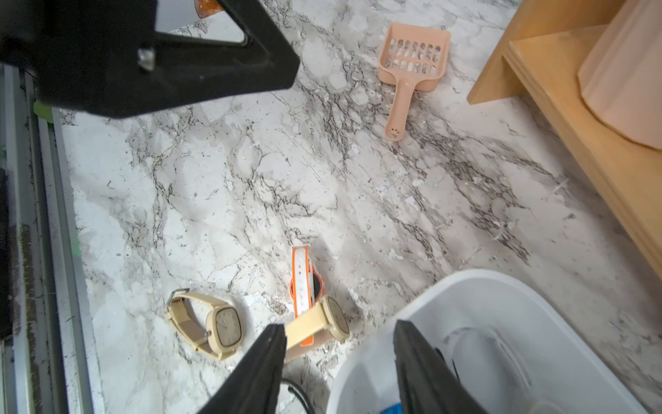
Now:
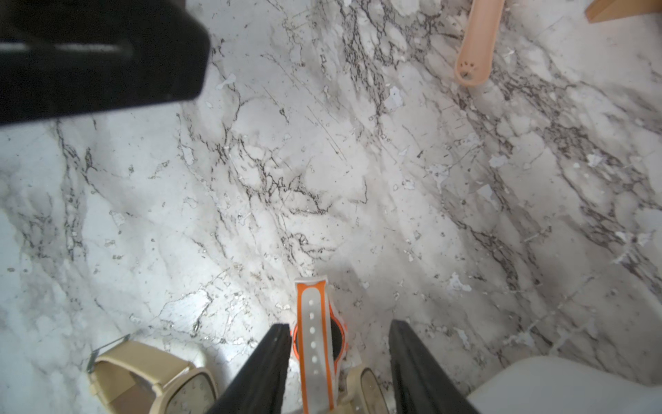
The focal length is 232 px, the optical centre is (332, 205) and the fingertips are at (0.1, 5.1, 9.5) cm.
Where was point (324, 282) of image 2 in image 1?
[308, 246]
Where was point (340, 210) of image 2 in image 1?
[321, 213]
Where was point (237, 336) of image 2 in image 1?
[255, 291]
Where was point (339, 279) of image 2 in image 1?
[320, 254]
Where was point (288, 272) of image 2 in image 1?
[288, 251]
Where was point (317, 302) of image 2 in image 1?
[303, 258]
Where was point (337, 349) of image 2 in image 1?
[316, 292]
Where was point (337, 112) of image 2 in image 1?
[319, 159]
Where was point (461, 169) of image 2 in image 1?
[394, 188]
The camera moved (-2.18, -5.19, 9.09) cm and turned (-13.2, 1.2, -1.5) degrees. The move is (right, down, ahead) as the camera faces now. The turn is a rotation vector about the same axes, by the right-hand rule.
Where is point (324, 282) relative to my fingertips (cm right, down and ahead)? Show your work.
Same point in image 1: (308, 246)
Lens distortion: small
Corrected for the turn = (308, 246) rotated by (13.2, -1.2, 1.5) degrees = (303, 191)
Parallax in y = 191 - 282 = -91 px
Pixels from centre = 191 - 205 = -14 px
Depth = (focal length * move down - pixels from centre * move ahead) / parallax = (232 * (-5.19) - (-14) * 9.09) / (-91) = (-1204.08 - (-127.26)) / (-91) = -1076.82 / (-91) = 11.8 cm
Right of the camera: about -0.4 cm
Down from the camera: about 3.7 cm
From the fingertips = (right, down, depth) - fingertips = (-0.4, 3.7, 11.8) - (0.1, 5.1, 9.5) = (-0.5, -1.4, 2.3) cm
Would the fingertips close on that exact spot? no
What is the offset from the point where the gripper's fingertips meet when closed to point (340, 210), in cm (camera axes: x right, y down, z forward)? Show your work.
Same point in image 1: (321, 213)
Lens distortion: small
Corrected for the turn = (321, 213) rotated by (13.2, -1.2, 1.5) degrees = (316, 159)
Parallax in y = 159 - 210 = -51 px
Pixels from centre = 159 - 205 = -46 px
Depth = (focal length * move down - pixels from centre * move ahead) / parallax = (232 * (-5.19) - (-46) * 9.09) / (-51) = (-1204.08 - (-418.14)) / (-51) = -785.94 / (-51) = 15.4 cm
Right of the camera = (x - centre x) * depth / focal length = (340 - 332) * 15.4 / 232 = 0.5 cm
Down from the camera = (y - centre y) * depth / focal length = (210 - 205) * 15.4 / 232 = 0.3 cm
From the fingertips = (right, down, depth) - fingertips = (0.5, 0.3, 15.4) - (0.1, 5.1, 9.5) = (0.4, -4.8, 5.9) cm
Would the fingertips close on that exact spot? no
